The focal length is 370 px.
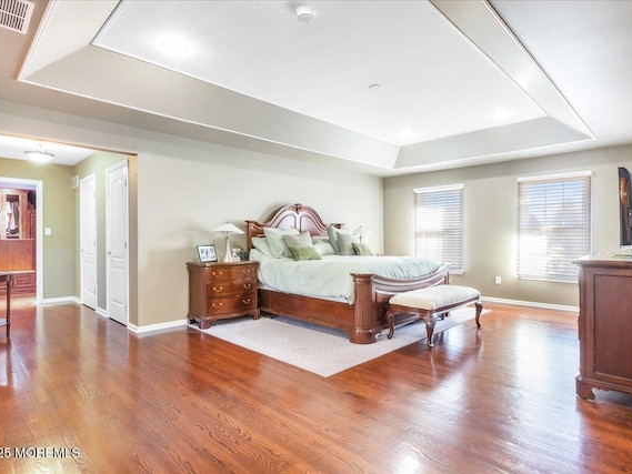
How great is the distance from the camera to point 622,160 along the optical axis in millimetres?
5059

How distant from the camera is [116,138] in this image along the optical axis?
13.9 feet

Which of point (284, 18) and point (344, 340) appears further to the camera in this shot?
point (344, 340)

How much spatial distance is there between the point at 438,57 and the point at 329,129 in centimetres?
225

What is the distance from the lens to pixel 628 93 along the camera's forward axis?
3.32 metres

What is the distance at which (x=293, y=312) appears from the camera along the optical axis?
4695 mm

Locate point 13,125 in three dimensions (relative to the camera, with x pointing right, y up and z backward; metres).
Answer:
(-2.84, 1.05, -3.57)

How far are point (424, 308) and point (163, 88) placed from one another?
11.1 feet

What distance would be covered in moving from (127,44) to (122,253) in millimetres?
2732

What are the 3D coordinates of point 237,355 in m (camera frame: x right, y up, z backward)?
(-0.74, -1.13, -3.53)

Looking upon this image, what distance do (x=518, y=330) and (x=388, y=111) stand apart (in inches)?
122

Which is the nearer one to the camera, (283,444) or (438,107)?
(283,444)

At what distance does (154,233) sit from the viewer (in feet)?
15.1

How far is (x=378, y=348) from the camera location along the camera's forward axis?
3.71m

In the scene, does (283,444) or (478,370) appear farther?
(478,370)

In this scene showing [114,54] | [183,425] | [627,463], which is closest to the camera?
[627,463]

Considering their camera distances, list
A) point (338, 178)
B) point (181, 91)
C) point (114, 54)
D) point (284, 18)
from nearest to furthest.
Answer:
1. point (284, 18)
2. point (114, 54)
3. point (181, 91)
4. point (338, 178)

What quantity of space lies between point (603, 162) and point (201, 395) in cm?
596

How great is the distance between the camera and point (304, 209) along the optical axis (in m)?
6.12

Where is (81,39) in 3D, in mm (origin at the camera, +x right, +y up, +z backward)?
(-1733, 1464, -2791)

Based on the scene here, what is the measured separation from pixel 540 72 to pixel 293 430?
10.5ft

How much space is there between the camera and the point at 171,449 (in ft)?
6.51

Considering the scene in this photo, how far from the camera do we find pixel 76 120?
393cm
